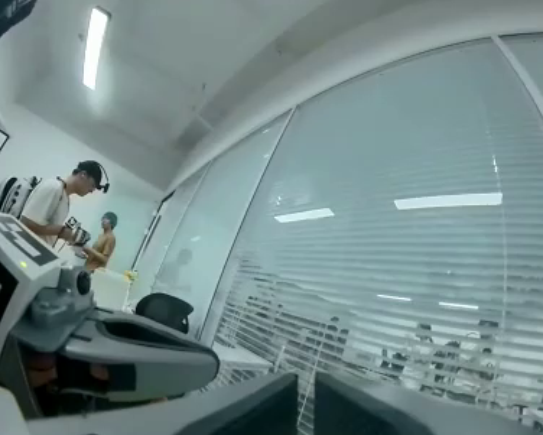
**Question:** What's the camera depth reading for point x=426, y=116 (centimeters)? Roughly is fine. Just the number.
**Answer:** 55

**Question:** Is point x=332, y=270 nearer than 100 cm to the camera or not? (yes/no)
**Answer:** yes

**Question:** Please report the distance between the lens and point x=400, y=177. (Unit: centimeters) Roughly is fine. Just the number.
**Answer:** 51

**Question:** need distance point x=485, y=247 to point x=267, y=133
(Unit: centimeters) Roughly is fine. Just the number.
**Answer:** 131

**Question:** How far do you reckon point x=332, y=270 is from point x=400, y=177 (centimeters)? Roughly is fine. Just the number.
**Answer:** 30

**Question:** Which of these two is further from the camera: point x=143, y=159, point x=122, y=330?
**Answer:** point x=143, y=159

